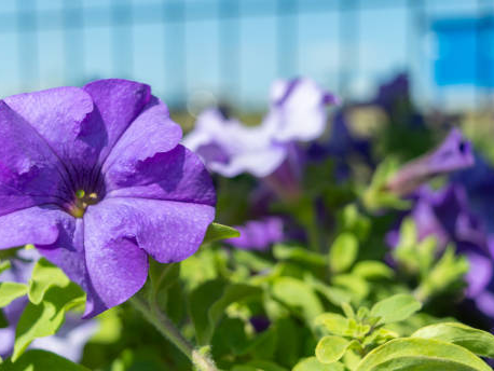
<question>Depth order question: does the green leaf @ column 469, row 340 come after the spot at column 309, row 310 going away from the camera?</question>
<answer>no</answer>
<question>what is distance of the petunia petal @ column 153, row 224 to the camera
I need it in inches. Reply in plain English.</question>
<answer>Looking through the camera, the petunia petal @ column 153, row 224 is about 12.0in away.</answer>
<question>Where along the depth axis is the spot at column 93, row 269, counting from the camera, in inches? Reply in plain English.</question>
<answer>The estimated depth of the spot at column 93, row 269 from the camera is 11.8in.</answer>
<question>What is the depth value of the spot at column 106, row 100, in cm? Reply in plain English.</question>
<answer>The range from the camera to the spot at column 106, row 100 is 32.5cm.</answer>
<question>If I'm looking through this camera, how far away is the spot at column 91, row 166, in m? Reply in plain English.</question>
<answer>The distance between the lens and the spot at column 91, row 166 is 0.327m.</answer>
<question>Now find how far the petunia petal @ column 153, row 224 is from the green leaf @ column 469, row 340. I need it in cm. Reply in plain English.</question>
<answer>The vector from the green leaf @ column 469, row 340 to the petunia petal @ column 153, row 224 has a length of 9.6cm.</answer>
